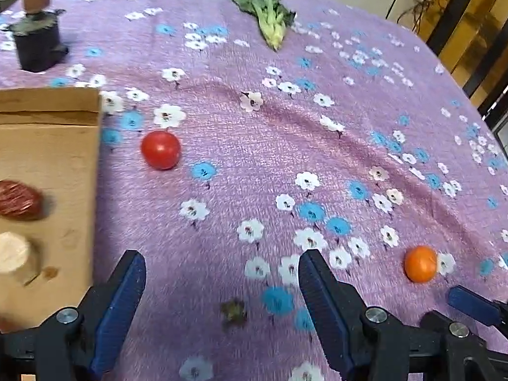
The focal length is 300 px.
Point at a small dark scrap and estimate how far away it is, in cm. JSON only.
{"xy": [233, 313], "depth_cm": 18.3}
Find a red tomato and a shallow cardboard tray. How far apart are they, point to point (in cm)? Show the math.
Red tomato: pixel (160, 150), depth ~ 22.5 cm
Shallow cardboard tray: pixel (5, 110), depth ~ 21.6 cm
Gap across the image ~ 15.2 cm
Depth gap = 22.5 - 21.6 = 0.9 cm
Total distance = sqrt(gap across the image**2 + depth gap**2) = sqrt(15.2**2 + 0.9**2) = 15.2 cm
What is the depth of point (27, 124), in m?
0.233
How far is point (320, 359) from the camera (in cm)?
17.1
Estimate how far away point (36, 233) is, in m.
0.182
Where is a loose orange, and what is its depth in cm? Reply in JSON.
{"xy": [422, 263], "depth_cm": 20.6}
